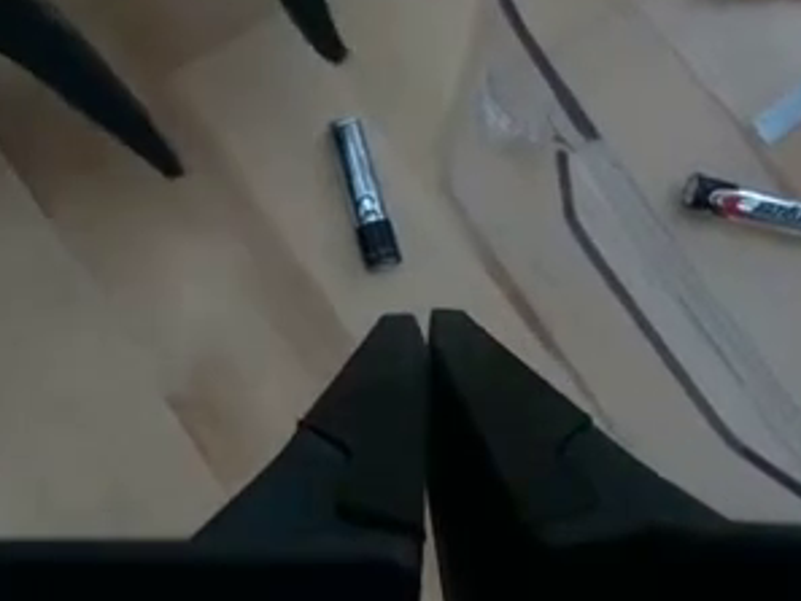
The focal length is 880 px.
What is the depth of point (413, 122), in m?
0.258
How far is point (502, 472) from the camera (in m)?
0.066
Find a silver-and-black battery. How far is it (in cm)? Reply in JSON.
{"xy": [376, 235], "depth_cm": 24.0}
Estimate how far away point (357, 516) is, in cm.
5.9
